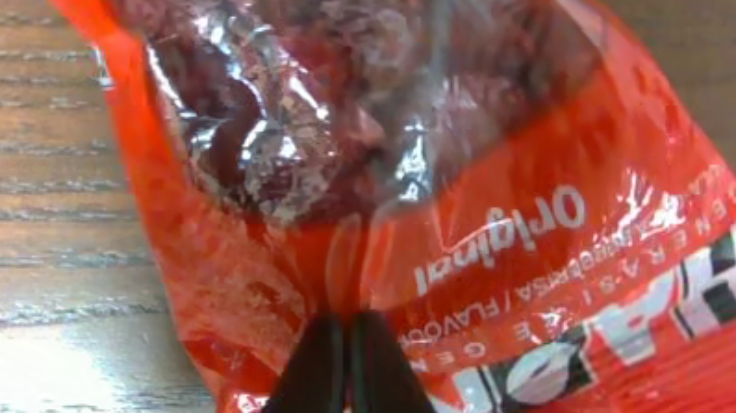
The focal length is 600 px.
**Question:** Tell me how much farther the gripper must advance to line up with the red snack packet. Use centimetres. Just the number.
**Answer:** 3.0

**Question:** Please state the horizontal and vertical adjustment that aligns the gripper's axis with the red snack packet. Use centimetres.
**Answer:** right: 1.5, then up: 2.2

